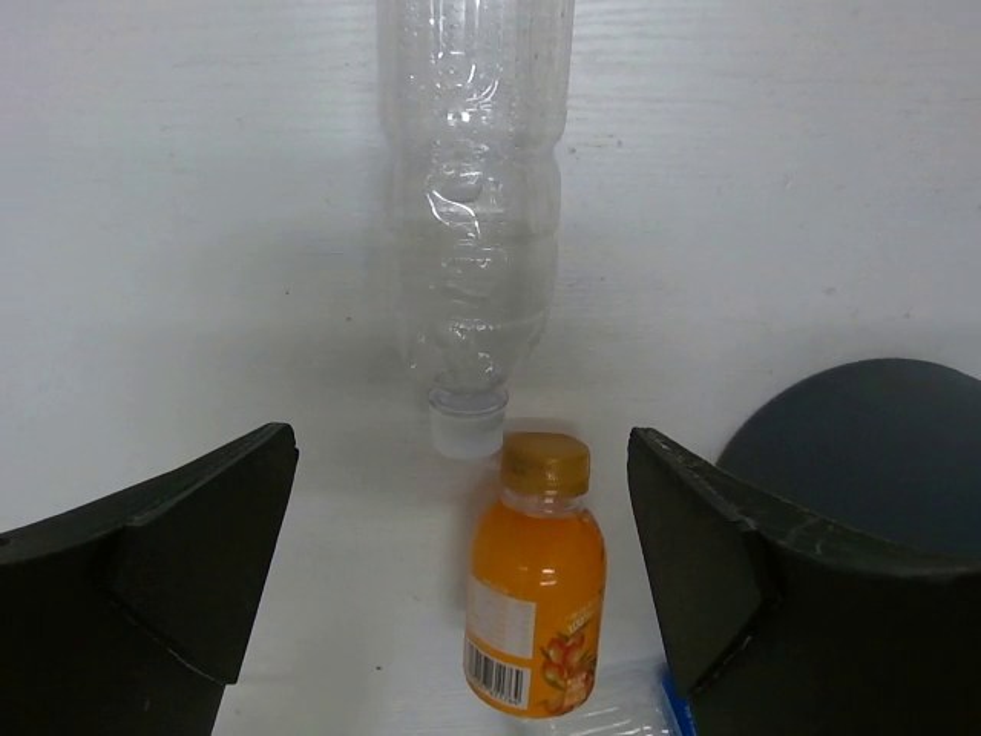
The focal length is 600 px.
Output the position of the short orange bottle relative to the camera: x, y, z in metres, axes x right, y down, z forward. Answer: (0.025, 0.077, 0.253)
